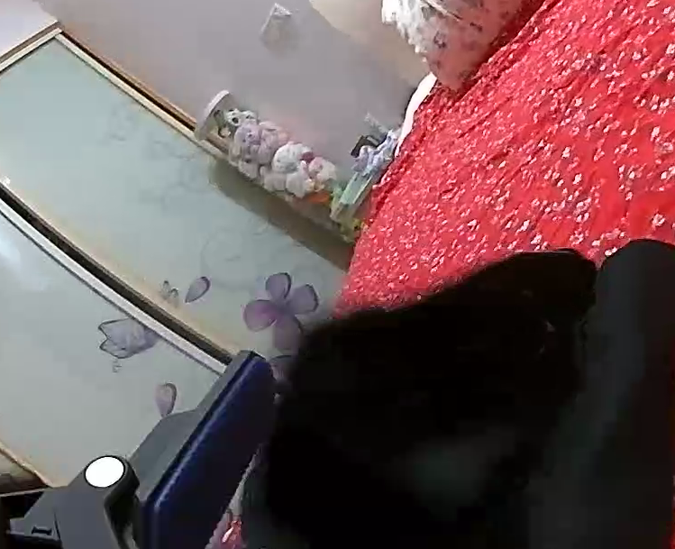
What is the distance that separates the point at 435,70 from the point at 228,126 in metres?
1.352

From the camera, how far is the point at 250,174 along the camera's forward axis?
2.383 metres

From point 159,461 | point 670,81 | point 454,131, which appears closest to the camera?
point 159,461

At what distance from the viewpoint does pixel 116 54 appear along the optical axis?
2478 mm

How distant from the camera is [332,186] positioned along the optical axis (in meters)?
2.341

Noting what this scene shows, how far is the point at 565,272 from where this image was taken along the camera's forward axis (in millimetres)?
249

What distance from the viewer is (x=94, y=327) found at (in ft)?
6.277

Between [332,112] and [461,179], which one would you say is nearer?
[461,179]

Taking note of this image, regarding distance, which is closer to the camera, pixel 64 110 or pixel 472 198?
pixel 472 198

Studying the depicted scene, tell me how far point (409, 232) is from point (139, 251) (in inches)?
61.05

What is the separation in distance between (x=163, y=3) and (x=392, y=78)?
1120 mm

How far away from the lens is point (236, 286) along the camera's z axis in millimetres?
2269

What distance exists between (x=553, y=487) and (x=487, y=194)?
477mm

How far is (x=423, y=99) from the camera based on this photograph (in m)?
1.653

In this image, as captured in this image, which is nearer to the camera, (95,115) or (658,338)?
(658,338)

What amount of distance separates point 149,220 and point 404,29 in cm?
144.0

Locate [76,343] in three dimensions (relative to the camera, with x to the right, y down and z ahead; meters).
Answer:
(-0.955, 0.268, 1.847)

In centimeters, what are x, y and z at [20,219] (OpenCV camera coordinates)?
(-127.2, -16.0, 193.7)

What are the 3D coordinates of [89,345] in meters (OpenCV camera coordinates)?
(-0.908, 0.273, 1.869)

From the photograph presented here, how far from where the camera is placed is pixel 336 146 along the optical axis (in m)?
2.347

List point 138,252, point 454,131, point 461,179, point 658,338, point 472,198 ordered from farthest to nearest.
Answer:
point 138,252 > point 454,131 > point 461,179 > point 472,198 > point 658,338

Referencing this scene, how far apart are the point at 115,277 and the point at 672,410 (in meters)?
2.109

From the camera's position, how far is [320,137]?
92.50 inches
